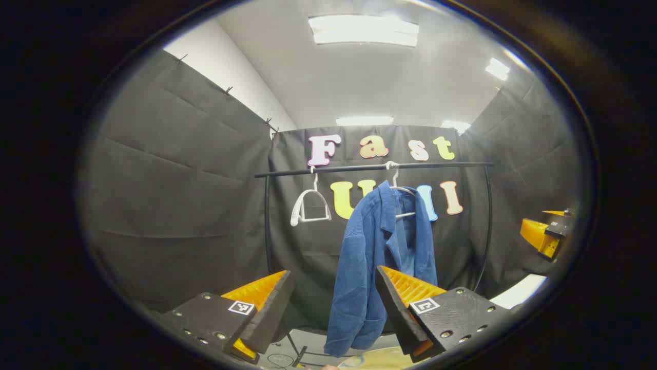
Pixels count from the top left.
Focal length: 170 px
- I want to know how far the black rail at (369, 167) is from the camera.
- Its depth is about 0.551 meters.
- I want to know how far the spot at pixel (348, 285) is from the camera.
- Its depth is about 0.336 meters.
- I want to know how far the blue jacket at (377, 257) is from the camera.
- Its depth is about 0.384 meters.
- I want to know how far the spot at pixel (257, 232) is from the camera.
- Its depth is about 1.122 meters.
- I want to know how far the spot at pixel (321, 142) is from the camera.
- Its depth is about 1.430 meters.
